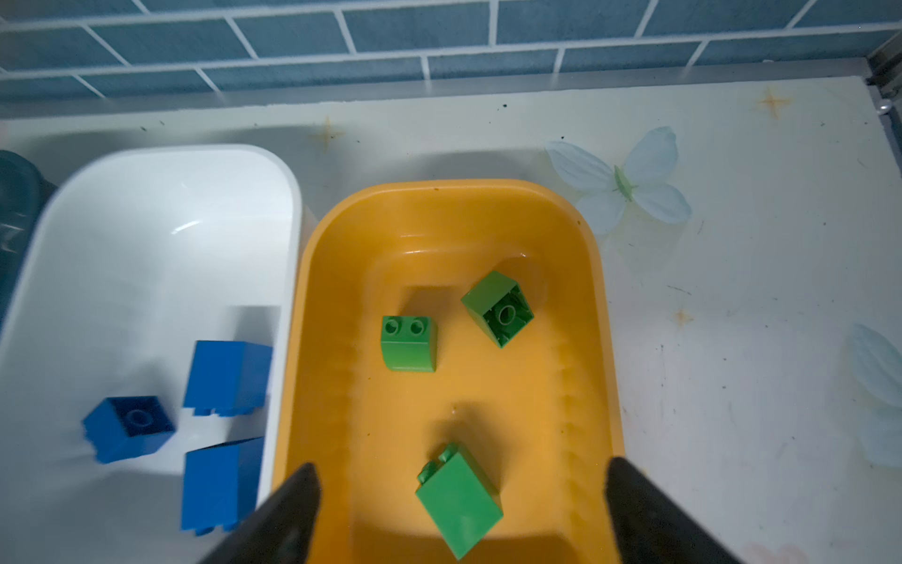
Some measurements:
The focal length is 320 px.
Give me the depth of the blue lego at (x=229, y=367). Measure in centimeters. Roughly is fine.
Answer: ~20 centimeters
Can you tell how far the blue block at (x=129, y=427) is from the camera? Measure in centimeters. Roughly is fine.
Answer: ~20 centimeters
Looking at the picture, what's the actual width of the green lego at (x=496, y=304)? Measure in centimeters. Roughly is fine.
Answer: ~4 centimeters
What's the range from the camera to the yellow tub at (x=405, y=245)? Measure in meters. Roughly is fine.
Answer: ~0.23 meters
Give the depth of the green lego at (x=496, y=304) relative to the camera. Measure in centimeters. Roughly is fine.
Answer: ~21 centimeters
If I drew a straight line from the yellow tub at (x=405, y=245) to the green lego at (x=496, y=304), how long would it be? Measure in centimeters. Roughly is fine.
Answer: ~8 centimeters
